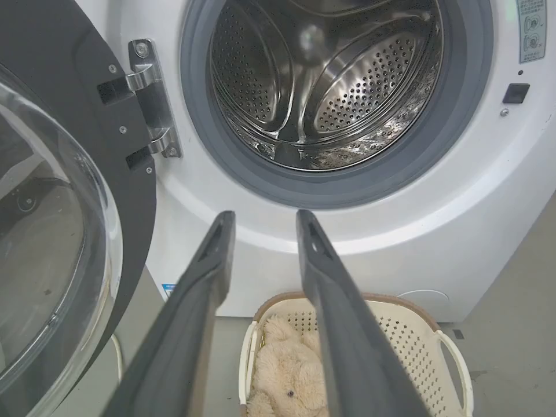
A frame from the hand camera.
**closest to cam between the surface at (549,125) and the surface at (103,289)?**
the surface at (103,289)

**How far does the camera sit from the surface at (394,293) (inches)?**
20.2 inches

**Who is nearer to the camera, the surface at (513,108) or the surface at (237,113)?**
the surface at (513,108)

**Guess how far the surface at (402,136) is from the lens. I need it in inches.**
16.2 inches

**distance camera the surface at (106,163)
I need it in inches.**
10.9 inches

